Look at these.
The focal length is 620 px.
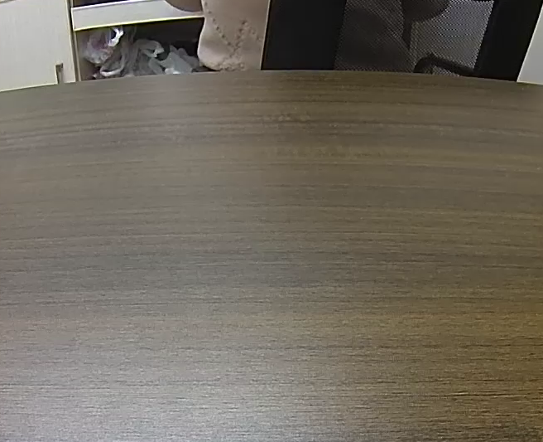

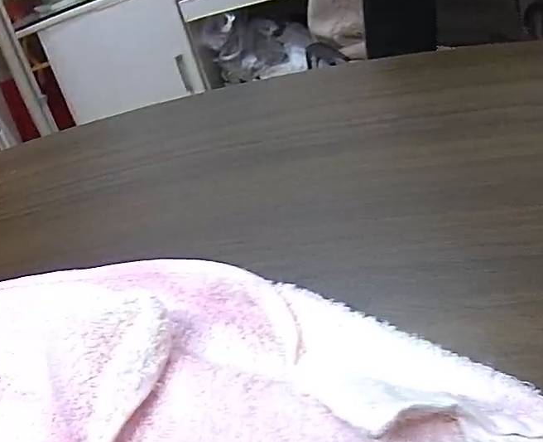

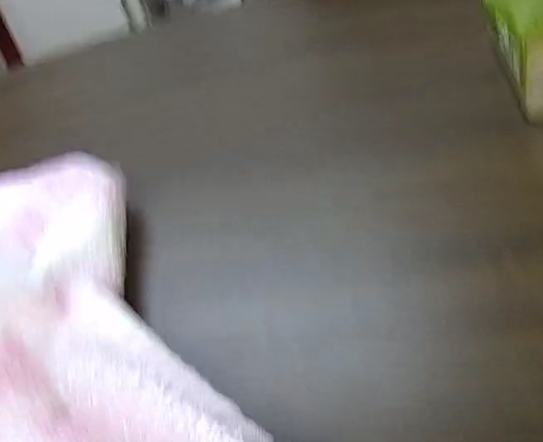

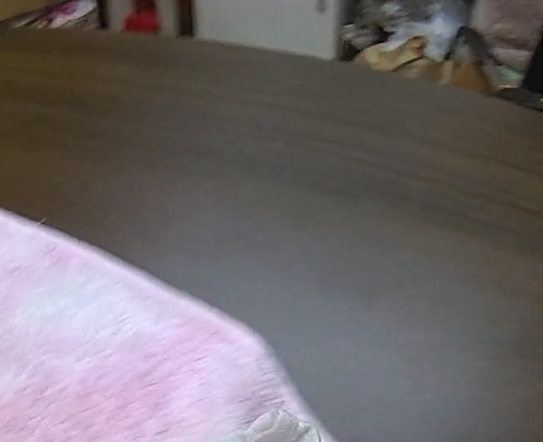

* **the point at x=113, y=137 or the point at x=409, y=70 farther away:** The point at x=409, y=70.
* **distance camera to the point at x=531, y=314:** 32 centimetres.
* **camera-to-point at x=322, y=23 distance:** 158 centimetres.
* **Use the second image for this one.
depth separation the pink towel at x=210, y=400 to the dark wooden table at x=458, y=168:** 14 centimetres.
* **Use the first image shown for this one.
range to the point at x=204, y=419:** 18 centimetres.
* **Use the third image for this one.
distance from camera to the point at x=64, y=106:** 57 centimetres.
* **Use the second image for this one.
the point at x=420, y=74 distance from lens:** 54 centimetres.
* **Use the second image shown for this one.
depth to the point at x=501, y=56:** 54 centimetres.
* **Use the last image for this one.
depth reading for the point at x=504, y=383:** 28 centimetres.
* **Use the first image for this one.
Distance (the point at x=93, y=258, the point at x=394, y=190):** 16 centimetres.
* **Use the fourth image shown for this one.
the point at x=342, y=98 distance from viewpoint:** 52 centimetres.
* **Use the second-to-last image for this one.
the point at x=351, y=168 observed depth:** 36 centimetres.
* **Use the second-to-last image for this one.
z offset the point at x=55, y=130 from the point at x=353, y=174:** 18 centimetres.
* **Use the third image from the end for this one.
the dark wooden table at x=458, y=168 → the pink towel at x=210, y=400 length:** 22 centimetres.
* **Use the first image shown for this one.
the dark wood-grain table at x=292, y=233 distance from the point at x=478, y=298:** 9 centimetres.
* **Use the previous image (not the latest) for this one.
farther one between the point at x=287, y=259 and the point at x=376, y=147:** The point at x=376, y=147.
